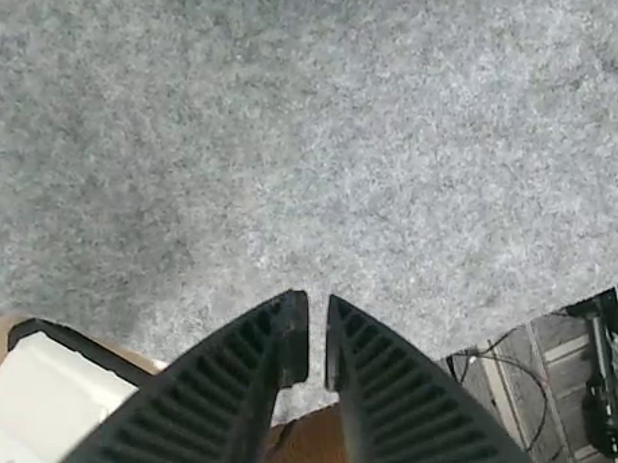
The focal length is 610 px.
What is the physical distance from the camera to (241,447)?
0.094 meters

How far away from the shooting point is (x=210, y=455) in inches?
3.46

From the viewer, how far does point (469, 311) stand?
0.901 ft

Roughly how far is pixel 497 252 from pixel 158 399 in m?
0.202

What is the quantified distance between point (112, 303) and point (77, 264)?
0.82 inches

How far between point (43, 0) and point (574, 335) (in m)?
1.109

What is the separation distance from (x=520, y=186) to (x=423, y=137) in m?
0.050

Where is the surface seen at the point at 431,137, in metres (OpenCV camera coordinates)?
(0.050, -0.038, 0.246)

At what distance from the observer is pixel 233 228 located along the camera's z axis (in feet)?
0.809

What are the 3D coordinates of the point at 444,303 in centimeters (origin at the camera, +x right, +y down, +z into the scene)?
(6.1, 3.2, 27.2)

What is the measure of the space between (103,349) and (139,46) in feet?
0.405

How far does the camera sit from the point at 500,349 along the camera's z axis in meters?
1.107

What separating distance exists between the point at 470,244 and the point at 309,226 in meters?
0.072

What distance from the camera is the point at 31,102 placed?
0.223 m

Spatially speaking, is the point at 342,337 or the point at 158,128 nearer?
the point at 342,337

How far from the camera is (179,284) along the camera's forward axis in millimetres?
252

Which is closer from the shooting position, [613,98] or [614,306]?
[613,98]

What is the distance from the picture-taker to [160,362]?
10.37 inches

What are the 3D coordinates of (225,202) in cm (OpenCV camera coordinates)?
(-3.3, -1.2, 24.3)

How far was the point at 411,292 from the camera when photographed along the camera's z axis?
268 mm

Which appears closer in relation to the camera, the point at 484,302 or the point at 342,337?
the point at 342,337

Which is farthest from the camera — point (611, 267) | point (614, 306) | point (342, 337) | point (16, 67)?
point (614, 306)

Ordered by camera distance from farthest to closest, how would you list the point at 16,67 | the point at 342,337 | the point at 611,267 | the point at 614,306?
the point at 614,306
the point at 611,267
the point at 16,67
the point at 342,337
